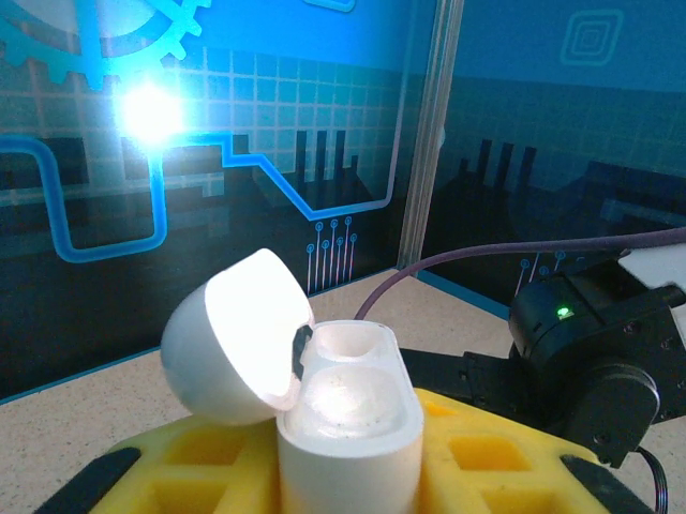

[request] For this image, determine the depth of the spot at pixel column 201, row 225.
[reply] It's 0.606 metres away.
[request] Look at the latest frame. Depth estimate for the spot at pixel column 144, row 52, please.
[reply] 0.483 metres.
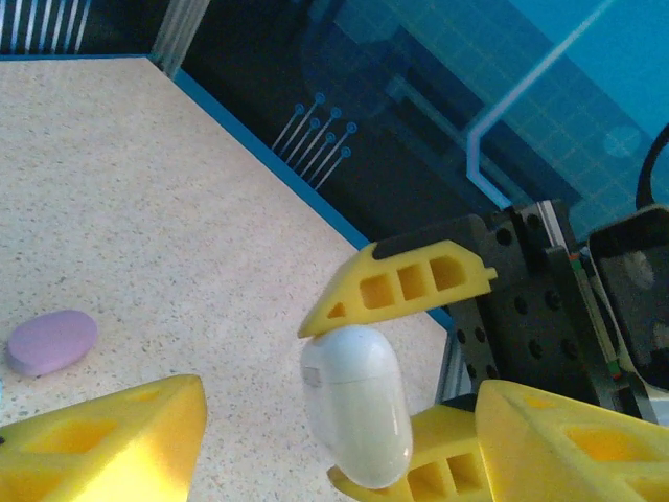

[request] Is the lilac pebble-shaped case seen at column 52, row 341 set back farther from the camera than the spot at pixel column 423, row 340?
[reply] No.
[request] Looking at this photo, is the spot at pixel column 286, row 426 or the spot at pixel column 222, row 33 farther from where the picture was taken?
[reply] The spot at pixel column 222, row 33 is more distant.
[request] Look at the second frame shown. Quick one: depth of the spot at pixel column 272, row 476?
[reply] Looks like 0.367 metres.
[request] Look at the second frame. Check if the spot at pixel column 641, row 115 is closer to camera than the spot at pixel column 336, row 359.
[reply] No.
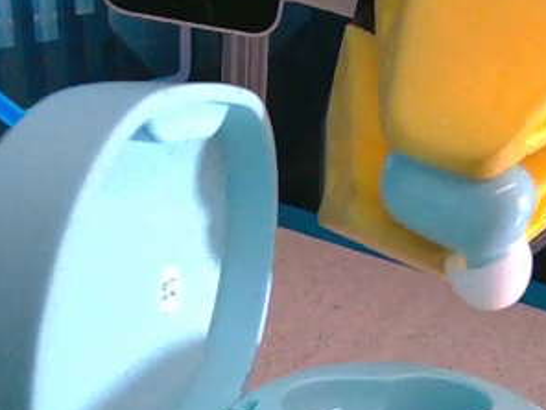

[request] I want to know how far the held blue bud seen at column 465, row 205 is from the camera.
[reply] Around 0.090 metres.
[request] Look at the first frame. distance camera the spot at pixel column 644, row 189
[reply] Somewhere near 0.626 metres.
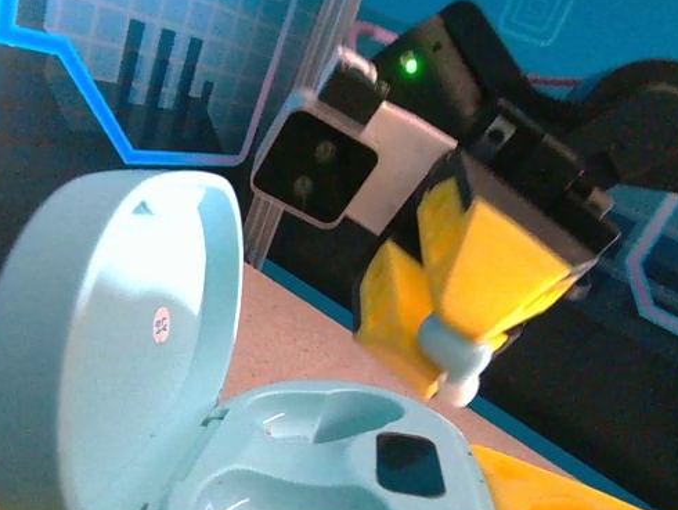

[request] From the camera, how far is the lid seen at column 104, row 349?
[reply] Roughly 0.059 metres from the viewpoint.
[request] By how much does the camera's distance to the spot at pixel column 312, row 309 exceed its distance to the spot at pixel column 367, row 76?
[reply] 0.579 metres more distance.
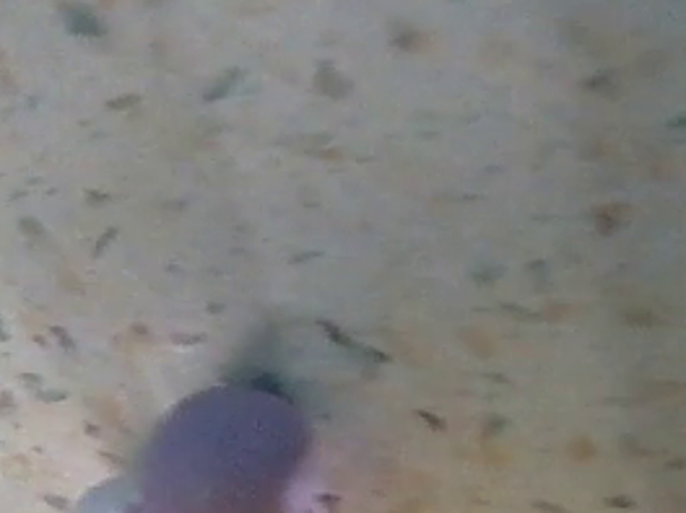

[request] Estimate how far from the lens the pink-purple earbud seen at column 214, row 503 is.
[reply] 0.088 metres from the camera.
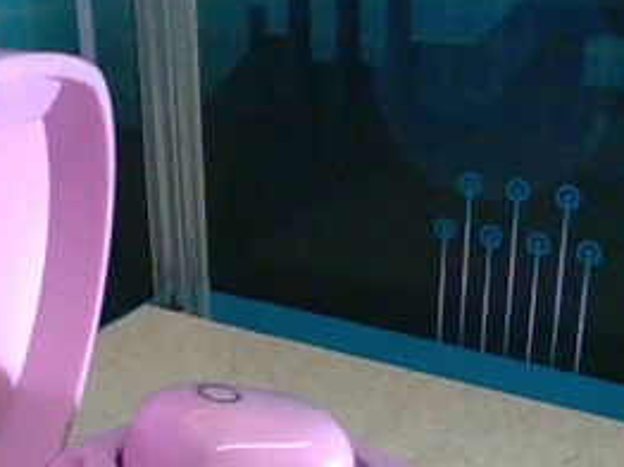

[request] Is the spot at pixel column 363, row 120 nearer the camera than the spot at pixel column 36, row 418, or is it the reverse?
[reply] the spot at pixel column 36, row 418
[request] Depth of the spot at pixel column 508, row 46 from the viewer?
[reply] That's 0.673 metres.
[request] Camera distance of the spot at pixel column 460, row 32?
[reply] About 0.686 metres.
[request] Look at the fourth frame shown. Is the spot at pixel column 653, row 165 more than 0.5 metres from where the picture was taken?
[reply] No.
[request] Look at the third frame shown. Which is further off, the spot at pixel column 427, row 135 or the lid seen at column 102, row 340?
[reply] I think the spot at pixel column 427, row 135.
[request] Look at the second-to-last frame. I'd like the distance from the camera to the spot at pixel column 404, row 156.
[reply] Maybe 0.081 metres.
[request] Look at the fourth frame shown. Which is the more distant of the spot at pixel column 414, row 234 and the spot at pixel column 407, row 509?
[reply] The spot at pixel column 414, row 234, by depth.
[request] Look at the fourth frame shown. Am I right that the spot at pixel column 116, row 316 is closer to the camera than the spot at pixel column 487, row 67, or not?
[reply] Yes.
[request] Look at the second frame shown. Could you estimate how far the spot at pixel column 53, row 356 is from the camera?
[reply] 0.300 metres from the camera.
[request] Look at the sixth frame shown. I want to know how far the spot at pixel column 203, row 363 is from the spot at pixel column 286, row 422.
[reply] Close to 0.643 metres.
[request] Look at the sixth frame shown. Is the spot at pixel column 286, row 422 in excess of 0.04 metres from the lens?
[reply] Yes.
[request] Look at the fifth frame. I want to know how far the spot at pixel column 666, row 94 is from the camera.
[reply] That's 0.072 metres.
